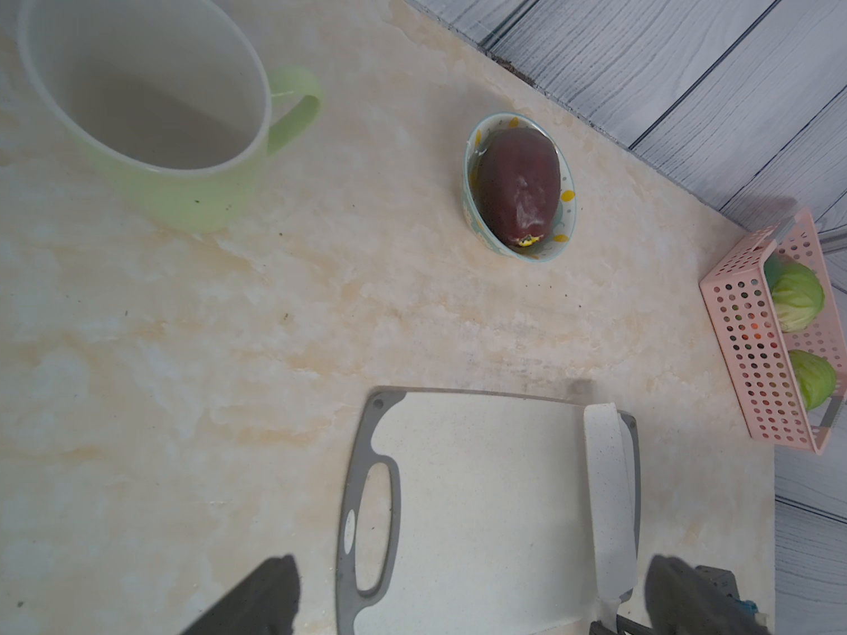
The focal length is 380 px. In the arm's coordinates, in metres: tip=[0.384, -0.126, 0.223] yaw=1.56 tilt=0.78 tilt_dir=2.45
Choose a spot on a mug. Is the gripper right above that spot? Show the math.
Mug: at (184, 197)
Spot straight below the gripper: (307, 453)
Gap right in the picture ≈ -0.074 m
Gap up in the picture ≈ 0.127 m
Picture right, in the arm's axes = (cos(yaw), sin(yaw)) = (cos(1.56), sin(1.56)) = (0.011, 1.000)
Picture up, in the arm's axes = (-sin(yaw), cos(yaw)) = (-1.000, 0.011)
Move = gap right × picture right + gap up × picture up = -0.074 × (0.011, 1.000) + 0.127 × (-1.000, 0.011) = (-0.128, -0.073) m
New position = tip + move = (0.384, -0.126) + (-0.128, -0.073) = (0.256, -0.199) m
Distance to move = √((-0.128)² + (-0.073)²) = 0.147 m
Lined up (within 0.02 m)? 0.147 ≥ 0.02, so no
